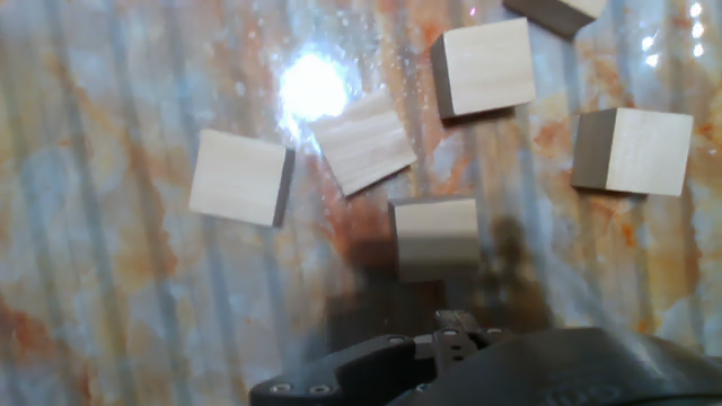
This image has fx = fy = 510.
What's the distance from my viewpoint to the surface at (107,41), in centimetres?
41 cm
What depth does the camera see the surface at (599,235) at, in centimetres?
44 cm
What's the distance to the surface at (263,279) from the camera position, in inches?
17 in
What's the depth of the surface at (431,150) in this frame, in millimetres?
429 mm
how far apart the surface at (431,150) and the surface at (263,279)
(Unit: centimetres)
18 cm
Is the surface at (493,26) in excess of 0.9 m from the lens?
no
